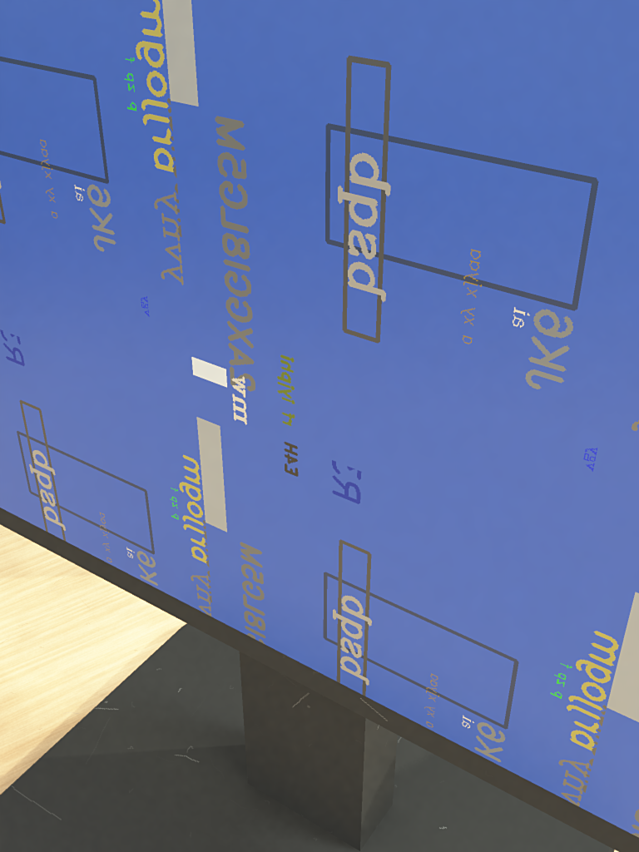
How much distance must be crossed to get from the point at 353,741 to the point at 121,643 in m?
0.175

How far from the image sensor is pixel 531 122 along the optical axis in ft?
0.634

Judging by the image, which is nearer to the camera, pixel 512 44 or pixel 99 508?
pixel 512 44

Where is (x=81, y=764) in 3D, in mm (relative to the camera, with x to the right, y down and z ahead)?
(-101, 143, 414)

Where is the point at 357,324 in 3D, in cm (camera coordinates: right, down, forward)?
(0.9, -2.5, 24.3)

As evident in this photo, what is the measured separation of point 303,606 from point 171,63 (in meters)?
0.166

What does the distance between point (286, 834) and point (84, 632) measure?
0.520 feet

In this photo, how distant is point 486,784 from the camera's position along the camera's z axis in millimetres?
406

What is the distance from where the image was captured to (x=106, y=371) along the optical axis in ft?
1.019

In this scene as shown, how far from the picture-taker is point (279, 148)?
23.1 cm

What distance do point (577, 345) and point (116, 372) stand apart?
0.154 meters

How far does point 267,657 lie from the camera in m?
0.337

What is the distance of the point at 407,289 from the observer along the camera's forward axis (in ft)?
0.752

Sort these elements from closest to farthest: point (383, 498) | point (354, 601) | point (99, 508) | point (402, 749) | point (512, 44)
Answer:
point (512, 44), point (383, 498), point (354, 601), point (99, 508), point (402, 749)

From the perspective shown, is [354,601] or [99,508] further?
[99,508]

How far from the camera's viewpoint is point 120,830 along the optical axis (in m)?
0.388

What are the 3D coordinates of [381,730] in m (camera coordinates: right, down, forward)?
(0.023, 0.111, 0.356)

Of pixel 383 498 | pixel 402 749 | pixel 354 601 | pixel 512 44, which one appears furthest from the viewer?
pixel 402 749

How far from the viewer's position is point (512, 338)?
0.219 meters

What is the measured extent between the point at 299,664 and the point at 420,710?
4.7 cm

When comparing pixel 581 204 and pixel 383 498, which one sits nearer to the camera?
pixel 581 204

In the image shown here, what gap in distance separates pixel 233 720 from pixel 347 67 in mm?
308

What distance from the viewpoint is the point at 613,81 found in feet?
0.592
